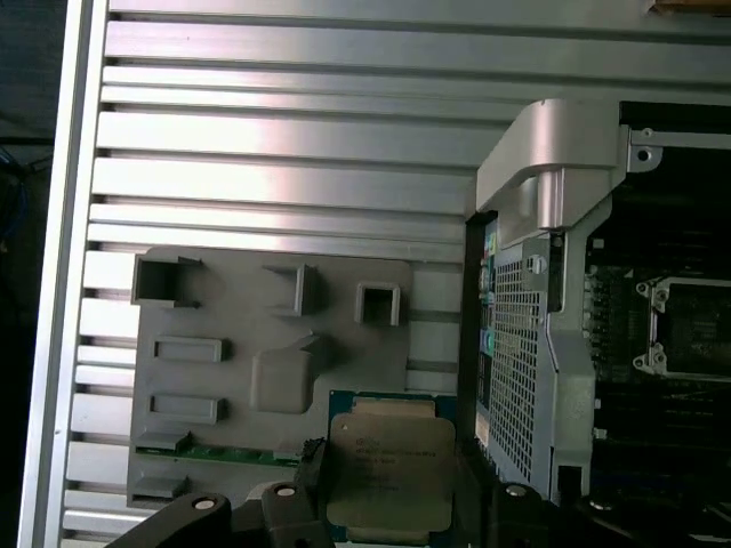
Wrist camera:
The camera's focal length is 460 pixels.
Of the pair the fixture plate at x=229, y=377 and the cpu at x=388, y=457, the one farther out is the fixture plate.
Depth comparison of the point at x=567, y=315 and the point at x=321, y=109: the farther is the point at x=321, y=109.
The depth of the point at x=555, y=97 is thirty-seven centimetres.
